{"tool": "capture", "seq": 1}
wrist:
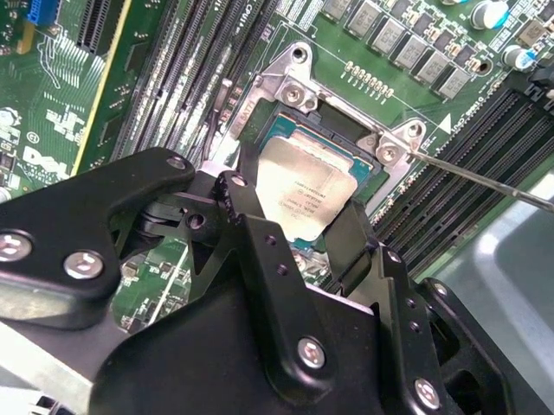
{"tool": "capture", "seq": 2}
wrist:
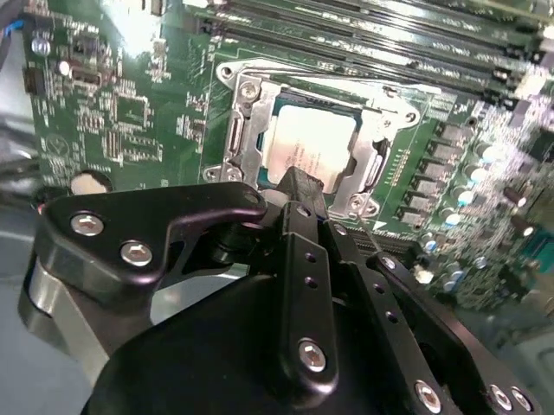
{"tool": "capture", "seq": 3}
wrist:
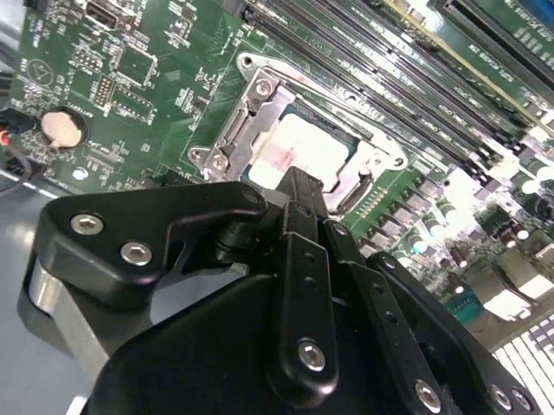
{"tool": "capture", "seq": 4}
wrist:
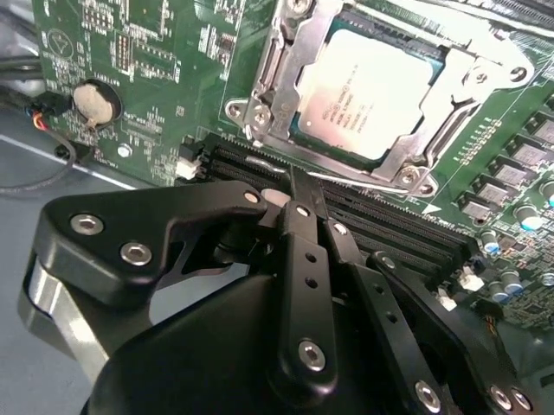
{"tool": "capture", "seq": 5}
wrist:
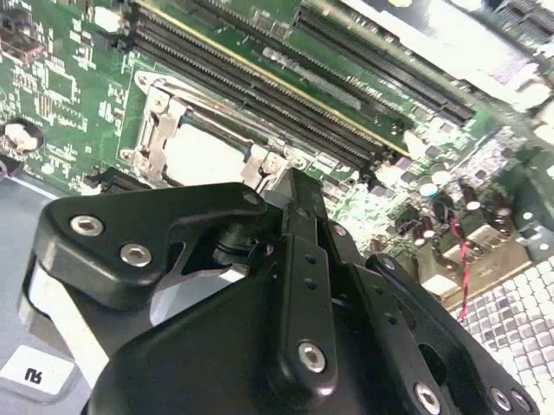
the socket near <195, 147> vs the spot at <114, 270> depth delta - 13 centimeters
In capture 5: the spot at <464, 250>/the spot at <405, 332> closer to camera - the spot at <405, 332>
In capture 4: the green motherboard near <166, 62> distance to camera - 15 centimeters
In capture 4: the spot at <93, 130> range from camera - 17 centimeters
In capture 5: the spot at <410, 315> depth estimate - 10 centimeters
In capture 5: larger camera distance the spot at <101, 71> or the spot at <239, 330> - the spot at <101, 71>
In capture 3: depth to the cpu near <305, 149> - 18 centimeters
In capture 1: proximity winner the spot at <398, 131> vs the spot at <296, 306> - the spot at <296, 306>
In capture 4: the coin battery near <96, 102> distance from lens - 16 centimeters
